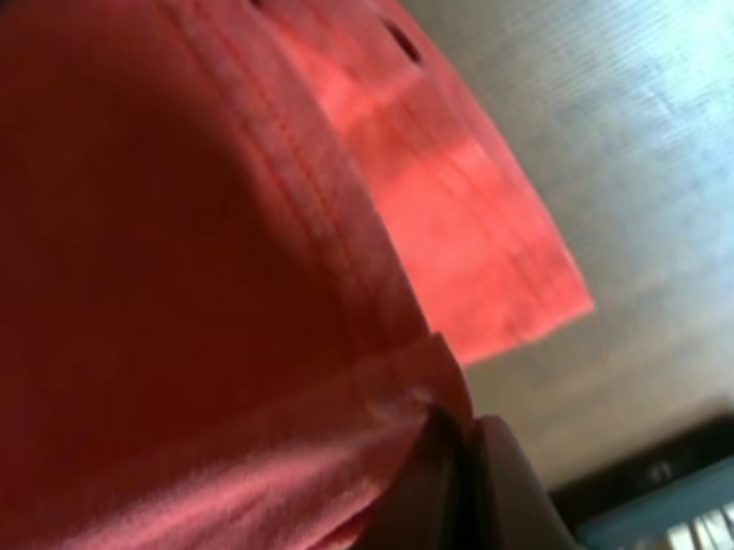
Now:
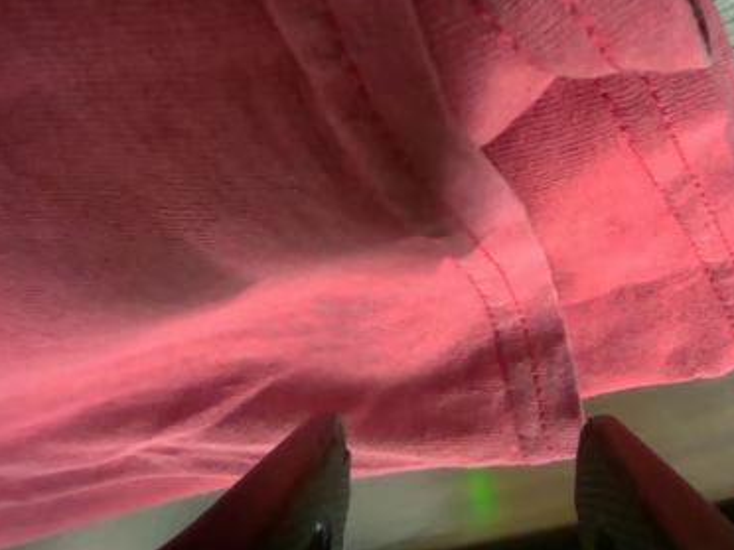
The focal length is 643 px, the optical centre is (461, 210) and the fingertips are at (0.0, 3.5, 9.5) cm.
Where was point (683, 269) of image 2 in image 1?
[493, 259]
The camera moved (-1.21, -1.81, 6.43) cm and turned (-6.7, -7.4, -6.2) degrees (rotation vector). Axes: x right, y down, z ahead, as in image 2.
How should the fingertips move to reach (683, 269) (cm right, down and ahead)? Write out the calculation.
Same point in image 1: (493, 259)
Lens distortion: small
Without the rotation = (493, 259) rotated by (6.7, 7.4, 6.2) degrees = (576, 192)
Parallax in x = 576 - 683 = -107 px
Pixels from centre = 576 - 461 = 115 px
Depth = (focal length × move right - pixels from centre × move ahead) / parallax = (643 × (-1.21) - 115 × 6.43) / (-107) = (-778.03 - 739.45) / (-107) = -1517.48 / (-107) = 14.2 cm
Right of the camera = (x - centre x) × depth / focal length = (683 - 461) × 14.2 / 643 = 4.9 cm
Down from the camera = (y - centre y) × depth / focal length = (269 - 210) × 14.2 / 643 = 1.3 cm
From the fingertips = (right, down, depth) - fingertips = (4.9, 1.3, 14.2) - (0.0, 3.5, 9.5) = (4.9, -2.2, 4.7) cm
Between the fingers? no
